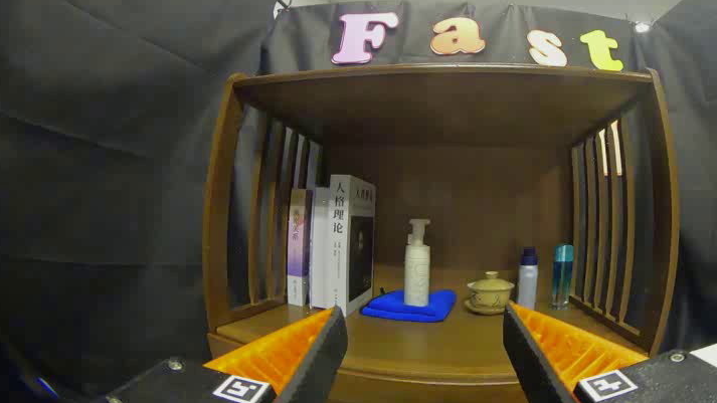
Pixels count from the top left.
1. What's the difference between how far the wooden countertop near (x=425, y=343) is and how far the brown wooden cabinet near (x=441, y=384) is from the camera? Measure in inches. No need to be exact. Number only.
5
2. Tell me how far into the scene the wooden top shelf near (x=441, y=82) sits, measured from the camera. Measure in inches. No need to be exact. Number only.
14
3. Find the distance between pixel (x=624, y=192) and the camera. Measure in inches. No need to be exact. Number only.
13
